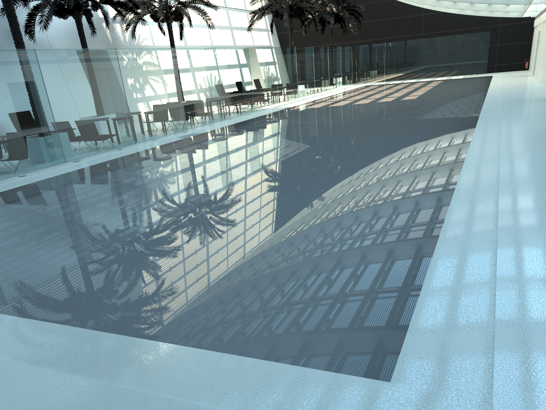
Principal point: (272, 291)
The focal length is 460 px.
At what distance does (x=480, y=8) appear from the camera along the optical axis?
26718mm

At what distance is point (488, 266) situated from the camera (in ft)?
13.5

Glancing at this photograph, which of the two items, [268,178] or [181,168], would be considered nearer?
[268,178]

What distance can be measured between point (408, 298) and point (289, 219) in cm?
261

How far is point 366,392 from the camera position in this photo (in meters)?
2.74

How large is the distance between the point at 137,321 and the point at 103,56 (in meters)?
11.9

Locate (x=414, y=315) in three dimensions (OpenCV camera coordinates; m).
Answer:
(1.07, 0.18, 3.52)

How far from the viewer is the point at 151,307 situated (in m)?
4.05

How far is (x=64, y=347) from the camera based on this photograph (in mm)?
3525

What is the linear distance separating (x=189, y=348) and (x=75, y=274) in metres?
2.24

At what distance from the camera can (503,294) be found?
359 cm

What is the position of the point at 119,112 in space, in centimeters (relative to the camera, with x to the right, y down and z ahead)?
(-451, -526, 1367)

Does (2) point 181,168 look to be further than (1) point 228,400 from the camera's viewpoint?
Yes

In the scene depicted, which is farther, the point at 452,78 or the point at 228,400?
the point at 452,78

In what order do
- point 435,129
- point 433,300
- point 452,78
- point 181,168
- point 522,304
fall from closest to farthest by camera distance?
point 522,304, point 433,300, point 181,168, point 435,129, point 452,78

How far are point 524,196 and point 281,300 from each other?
3827 millimetres

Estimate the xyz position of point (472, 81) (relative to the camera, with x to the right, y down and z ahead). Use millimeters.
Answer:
(11665, -12266, 27229)

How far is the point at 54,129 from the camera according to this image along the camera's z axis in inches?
461

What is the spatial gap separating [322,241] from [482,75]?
1312 inches

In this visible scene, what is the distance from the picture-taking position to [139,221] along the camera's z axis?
21.6ft

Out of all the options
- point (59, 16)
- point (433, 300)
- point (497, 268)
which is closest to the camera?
point (433, 300)

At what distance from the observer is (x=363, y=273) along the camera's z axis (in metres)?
4.29

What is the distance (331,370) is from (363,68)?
123 ft
